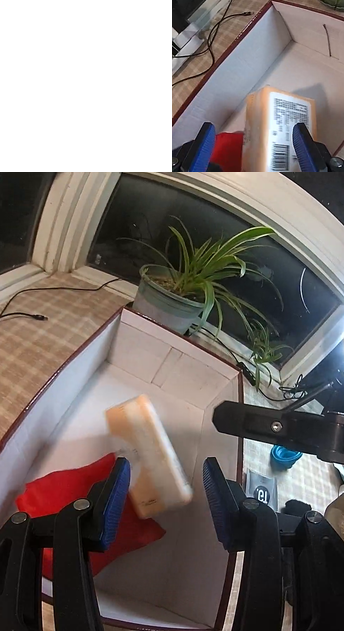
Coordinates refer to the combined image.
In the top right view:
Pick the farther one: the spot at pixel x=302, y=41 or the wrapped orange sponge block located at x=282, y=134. The spot at pixel x=302, y=41
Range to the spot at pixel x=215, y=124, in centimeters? 29.6 centimeters
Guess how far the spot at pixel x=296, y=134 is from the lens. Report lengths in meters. 0.108 meters
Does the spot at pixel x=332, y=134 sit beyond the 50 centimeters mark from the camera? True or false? False
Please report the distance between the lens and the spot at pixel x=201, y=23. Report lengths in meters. 0.481 meters
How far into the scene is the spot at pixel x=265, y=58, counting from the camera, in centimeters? 30.1 centimeters
